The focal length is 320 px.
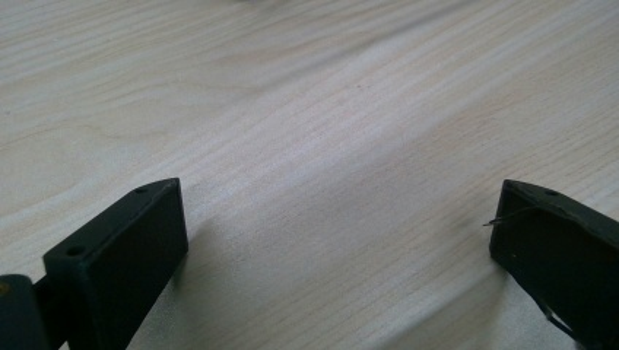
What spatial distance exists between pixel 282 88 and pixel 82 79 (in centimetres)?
8.3

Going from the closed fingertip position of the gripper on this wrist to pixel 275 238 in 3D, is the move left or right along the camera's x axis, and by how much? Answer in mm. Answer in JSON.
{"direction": "left", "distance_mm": 21}

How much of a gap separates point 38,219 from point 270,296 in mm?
82

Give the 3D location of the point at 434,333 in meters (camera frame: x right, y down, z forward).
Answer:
(0.035, 0.045, 0.089)

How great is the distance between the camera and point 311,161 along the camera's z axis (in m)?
0.112

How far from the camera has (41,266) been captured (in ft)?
0.319

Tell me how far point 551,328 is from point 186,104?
0.141 meters

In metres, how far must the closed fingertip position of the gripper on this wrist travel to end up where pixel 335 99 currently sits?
0.038

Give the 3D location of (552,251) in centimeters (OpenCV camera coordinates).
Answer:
(5.1, 1.6, 6.5)

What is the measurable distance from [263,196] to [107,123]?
0.069m

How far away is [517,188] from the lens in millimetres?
74

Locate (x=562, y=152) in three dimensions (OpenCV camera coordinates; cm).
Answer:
(9.0, -0.8, 11.2)

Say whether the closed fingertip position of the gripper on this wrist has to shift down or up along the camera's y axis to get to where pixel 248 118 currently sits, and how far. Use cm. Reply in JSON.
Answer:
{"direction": "up", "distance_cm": 2.9}

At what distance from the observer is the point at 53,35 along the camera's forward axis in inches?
5.57

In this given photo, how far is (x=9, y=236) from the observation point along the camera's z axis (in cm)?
10.2

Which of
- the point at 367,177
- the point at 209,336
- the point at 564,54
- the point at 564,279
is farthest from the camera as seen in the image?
the point at 564,54

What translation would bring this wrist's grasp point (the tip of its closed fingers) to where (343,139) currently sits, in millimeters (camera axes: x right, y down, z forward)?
(3, -21, 2)

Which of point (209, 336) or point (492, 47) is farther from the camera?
point (492, 47)

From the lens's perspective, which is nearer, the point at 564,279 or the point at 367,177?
the point at 564,279

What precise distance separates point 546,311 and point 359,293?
0.053 m

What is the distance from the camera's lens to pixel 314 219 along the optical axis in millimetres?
103

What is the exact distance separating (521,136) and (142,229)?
0.414 ft

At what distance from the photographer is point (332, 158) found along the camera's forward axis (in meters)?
0.113

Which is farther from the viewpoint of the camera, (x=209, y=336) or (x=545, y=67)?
(x=545, y=67)

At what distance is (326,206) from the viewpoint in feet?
0.345

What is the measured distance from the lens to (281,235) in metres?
0.101

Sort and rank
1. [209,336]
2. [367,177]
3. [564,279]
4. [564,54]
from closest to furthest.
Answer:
[564,279]
[209,336]
[367,177]
[564,54]
